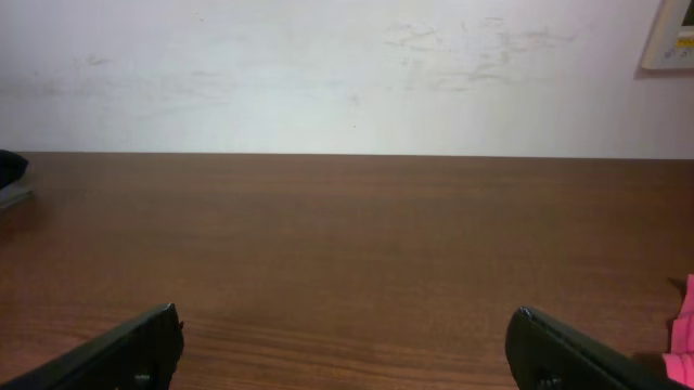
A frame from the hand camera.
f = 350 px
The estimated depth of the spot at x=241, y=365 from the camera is 10.9 in.
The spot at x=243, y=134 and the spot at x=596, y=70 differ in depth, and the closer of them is the spot at x=596, y=70.
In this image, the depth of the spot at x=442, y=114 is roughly 22.8 in.
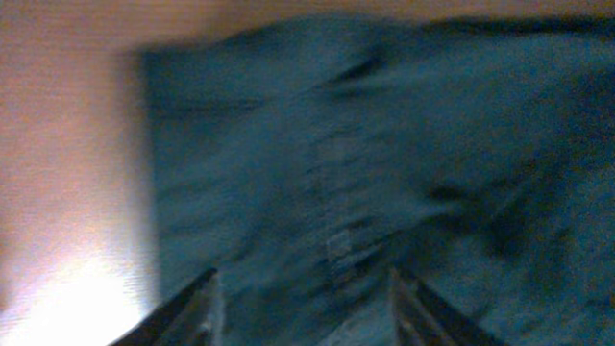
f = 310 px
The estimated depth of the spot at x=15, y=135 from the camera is 6.8 in.
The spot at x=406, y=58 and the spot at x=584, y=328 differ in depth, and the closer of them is the spot at x=406, y=58.
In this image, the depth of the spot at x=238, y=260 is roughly 8.0 in.
